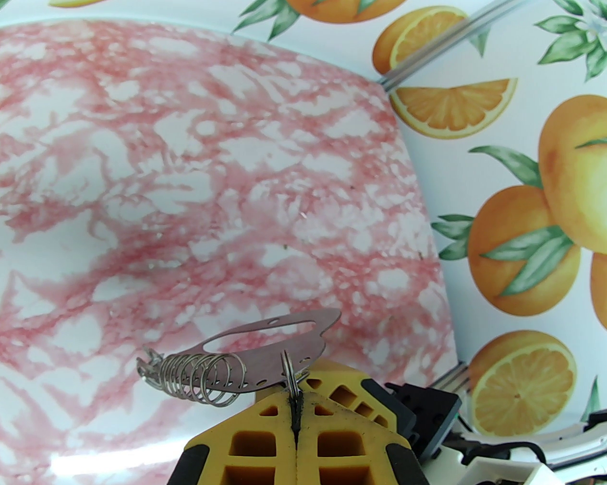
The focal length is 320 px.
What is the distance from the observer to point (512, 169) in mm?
546

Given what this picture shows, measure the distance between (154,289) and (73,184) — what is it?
0.157 metres

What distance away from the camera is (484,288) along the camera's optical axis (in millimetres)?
615

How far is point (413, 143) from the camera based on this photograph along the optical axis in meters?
0.743

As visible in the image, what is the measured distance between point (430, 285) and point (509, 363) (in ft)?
0.880

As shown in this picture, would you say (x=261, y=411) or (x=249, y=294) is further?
(x=249, y=294)

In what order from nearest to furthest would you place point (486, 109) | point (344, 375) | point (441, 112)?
point (344, 375)
point (486, 109)
point (441, 112)

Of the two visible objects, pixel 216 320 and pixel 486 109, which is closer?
pixel 216 320

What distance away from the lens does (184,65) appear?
0.420 metres

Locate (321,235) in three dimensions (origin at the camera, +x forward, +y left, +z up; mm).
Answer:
(482, -27, 11)

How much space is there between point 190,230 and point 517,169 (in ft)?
2.000

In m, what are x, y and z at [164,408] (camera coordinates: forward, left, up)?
(0.289, 0.147, -0.178)

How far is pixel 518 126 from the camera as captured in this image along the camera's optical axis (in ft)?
1.705

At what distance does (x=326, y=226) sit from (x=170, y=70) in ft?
1.123

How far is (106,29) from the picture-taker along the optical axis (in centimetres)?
34.9

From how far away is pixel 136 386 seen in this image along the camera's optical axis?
0.914ft

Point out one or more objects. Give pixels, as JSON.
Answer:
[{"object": "keyring", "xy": [265, 345]}, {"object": "small ring", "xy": [287, 369]}]

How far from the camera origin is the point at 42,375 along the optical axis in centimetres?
21.8
